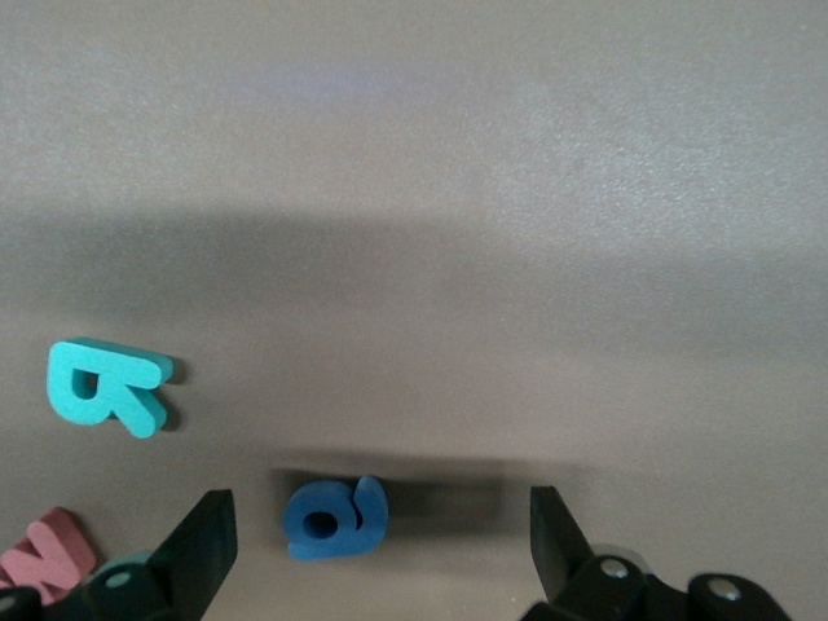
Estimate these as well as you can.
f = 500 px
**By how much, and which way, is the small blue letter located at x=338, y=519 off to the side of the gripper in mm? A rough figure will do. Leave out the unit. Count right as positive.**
-14

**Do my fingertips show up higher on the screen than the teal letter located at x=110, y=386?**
no

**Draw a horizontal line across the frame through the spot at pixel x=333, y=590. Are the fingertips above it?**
yes

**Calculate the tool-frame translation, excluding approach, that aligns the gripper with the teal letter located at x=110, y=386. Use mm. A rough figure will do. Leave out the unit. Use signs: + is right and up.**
[-82, +39]

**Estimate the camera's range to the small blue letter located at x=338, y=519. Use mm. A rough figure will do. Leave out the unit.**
157

